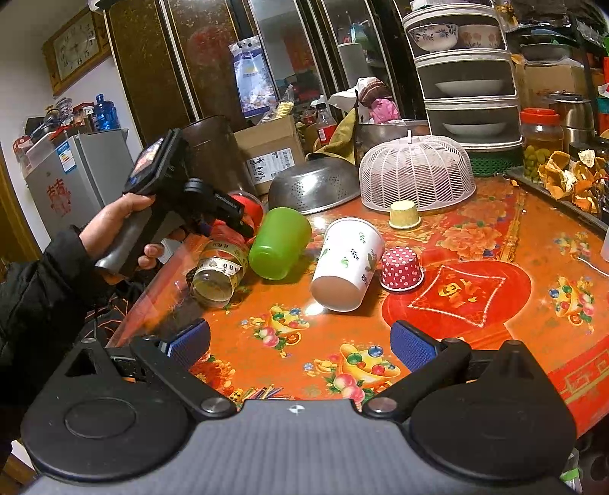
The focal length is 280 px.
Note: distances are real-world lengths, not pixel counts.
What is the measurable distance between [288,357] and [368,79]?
70.4 cm

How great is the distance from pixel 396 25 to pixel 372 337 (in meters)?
1.32

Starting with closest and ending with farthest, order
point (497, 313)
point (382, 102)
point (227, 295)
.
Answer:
point (497, 313)
point (227, 295)
point (382, 102)

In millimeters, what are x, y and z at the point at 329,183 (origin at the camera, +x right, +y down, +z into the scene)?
(60, -140, 556)

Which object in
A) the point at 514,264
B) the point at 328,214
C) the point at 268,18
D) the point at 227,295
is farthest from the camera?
the point at 268,18

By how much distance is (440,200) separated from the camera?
392mm

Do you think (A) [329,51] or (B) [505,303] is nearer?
(B) [505,303]

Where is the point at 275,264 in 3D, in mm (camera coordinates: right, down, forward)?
(-30, 13, 344)

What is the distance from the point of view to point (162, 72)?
0.97 m

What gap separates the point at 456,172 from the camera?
1.266 ft

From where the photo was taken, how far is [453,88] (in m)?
0.45

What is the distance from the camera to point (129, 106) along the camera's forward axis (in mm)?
1033

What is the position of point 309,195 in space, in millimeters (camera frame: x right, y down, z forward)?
(20, -116, 555)

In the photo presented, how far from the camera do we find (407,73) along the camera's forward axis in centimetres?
102.0

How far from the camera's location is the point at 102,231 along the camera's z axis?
0.749 feet

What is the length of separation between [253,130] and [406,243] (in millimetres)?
535

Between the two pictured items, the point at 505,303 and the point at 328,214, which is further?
the point at 328,214

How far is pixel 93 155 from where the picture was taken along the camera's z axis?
1.15 metres

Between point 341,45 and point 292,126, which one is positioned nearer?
point 292,126

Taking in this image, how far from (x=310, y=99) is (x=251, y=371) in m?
1.15

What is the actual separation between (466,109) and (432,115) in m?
0.10

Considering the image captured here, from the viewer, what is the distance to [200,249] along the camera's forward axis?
55.8 cm

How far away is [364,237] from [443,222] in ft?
0.58
